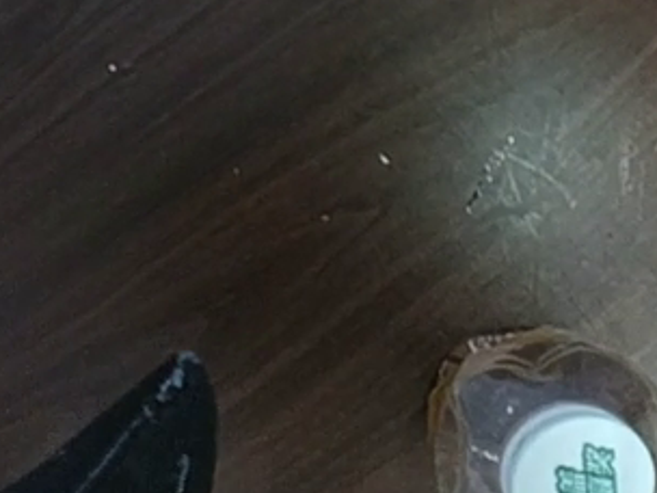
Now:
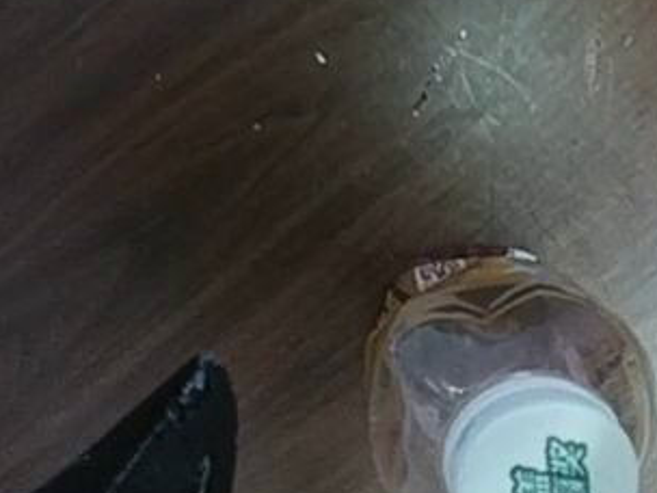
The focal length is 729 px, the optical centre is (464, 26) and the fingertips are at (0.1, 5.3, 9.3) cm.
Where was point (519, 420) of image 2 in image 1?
[561, 433]
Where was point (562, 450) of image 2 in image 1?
[595, 454]
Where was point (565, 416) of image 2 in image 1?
[597, 428]
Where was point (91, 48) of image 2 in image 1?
[174, 142]
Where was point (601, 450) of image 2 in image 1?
[626, 457]
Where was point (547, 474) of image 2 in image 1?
[584, 473]
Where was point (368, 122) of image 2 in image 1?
[425, 216]
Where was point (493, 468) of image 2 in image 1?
[541, 470]
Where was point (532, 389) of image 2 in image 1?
[571, 411]
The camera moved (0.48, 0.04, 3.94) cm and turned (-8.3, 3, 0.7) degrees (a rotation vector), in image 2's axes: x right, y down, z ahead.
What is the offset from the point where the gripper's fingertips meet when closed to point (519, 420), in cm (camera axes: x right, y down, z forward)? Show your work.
Same point in image 1: (561, 433)
Lens distortion: too large to triangulate
Estimated depth ≈ 9.8 cm
Right of the camera ≈ 0.8 cm
Down from the camera ≈ 5.9 cm
Offset = (right, down, depth) - fingertips = (0.8, 5.9, 9.8) - (0.1, 5.3, 9.3) = (0.7, 0.6, 0.5) cm
Would closing now pinch that exact spot? yes
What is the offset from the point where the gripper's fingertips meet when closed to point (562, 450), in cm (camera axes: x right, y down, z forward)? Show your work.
Same point in image 1: (595, 454)
Lens distortion: too large to triangulate
Estimated depth ≈ 9.7 cm
Right of the camera ≈ 1.5 cm
Down from the camera ≈ 6.4 cm
Offset = (right, down, depth) - fingertips = (1.5, 6.4, 9.7) - (0.1, 5.3, 9.3) = (1.4, 1.1, 0.4) cm
Would closing now pinch that exact spot? maybe
